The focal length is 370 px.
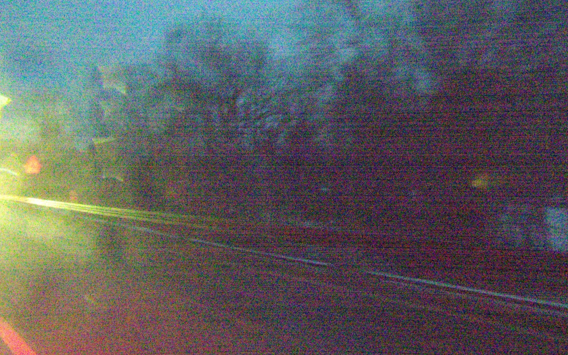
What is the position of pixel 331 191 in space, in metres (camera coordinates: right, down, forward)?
(4.21, 1.23, 32.89)

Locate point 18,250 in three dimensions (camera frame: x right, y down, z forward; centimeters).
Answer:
(-636, 169, 903)

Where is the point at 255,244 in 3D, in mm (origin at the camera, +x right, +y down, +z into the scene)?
(-2215, 5042, 29053)

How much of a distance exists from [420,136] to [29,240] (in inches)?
889

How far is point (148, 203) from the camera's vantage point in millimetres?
52952

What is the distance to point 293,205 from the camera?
3051cm

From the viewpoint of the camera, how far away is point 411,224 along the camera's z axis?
3029cm

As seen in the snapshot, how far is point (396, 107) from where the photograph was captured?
3072 centimetres

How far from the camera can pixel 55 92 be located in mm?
76608

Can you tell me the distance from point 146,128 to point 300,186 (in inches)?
760

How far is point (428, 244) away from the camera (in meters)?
29.2

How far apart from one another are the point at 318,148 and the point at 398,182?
10380 mm

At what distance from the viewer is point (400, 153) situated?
90.7 feet

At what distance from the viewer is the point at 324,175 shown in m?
39.7

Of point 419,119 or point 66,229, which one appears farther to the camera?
point 419,119

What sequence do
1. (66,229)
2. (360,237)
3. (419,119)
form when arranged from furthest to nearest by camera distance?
1. (419,119)
2. (360,237)
3. (66,229)

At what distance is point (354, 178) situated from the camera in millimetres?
28251

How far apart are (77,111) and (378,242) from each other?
76247 mm

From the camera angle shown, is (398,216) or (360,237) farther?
(398,216)

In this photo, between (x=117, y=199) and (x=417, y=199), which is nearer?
(x=417, y=199)

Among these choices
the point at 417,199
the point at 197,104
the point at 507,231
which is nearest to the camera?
the point at 507,231

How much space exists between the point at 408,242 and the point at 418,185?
5188mm

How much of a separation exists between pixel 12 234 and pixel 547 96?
36101 mm
